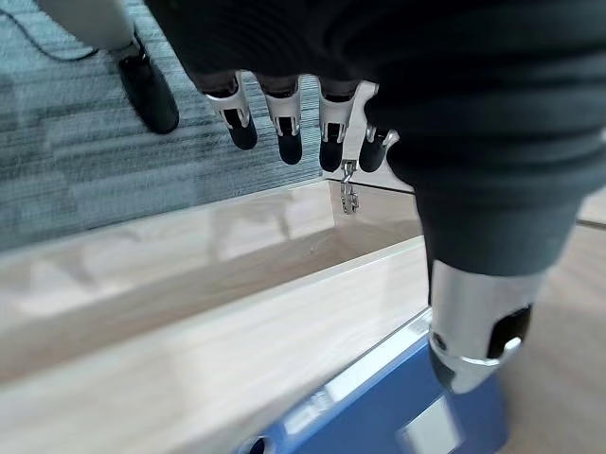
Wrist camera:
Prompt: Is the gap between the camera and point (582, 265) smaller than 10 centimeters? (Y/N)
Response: N

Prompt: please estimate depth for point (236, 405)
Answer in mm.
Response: ~239 millimeters

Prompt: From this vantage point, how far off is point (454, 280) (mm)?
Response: ~73 millimeters

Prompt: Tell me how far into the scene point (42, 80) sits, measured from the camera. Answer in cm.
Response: ~48.5 centimeters

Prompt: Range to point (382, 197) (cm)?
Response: ~47.9 centimeters

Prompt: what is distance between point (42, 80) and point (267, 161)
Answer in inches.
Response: ~15.4 inches

